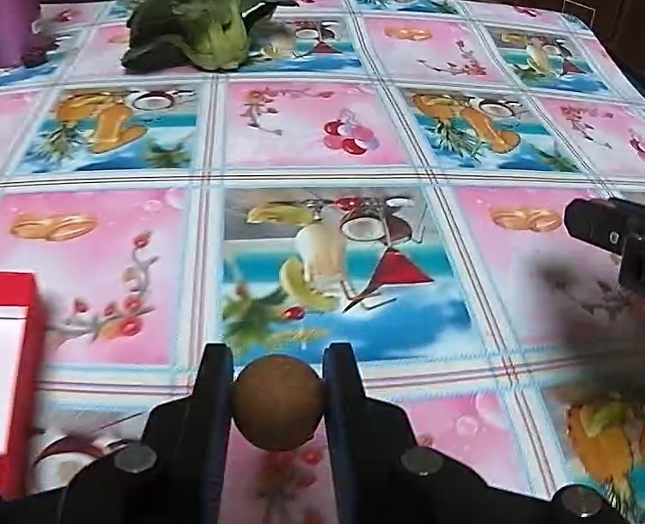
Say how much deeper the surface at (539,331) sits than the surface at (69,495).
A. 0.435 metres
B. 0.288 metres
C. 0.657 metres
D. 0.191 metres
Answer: D
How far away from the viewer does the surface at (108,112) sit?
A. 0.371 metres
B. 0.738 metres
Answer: A
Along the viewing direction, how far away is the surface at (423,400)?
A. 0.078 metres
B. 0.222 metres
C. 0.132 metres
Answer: B
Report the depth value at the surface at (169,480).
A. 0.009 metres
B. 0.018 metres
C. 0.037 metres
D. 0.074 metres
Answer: D
